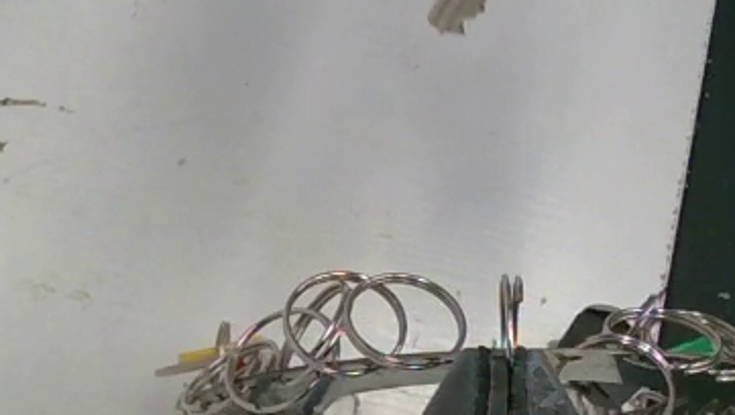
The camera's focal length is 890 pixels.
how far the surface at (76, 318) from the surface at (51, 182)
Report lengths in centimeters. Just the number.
4.8
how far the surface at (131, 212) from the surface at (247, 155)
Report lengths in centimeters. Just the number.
4.2
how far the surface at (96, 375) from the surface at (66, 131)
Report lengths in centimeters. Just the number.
8.5
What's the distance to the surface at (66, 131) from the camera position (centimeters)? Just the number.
32.2
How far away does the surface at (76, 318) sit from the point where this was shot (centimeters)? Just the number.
30.0
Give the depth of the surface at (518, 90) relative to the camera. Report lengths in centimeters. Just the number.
32.1
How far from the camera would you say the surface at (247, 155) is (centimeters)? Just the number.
31.6
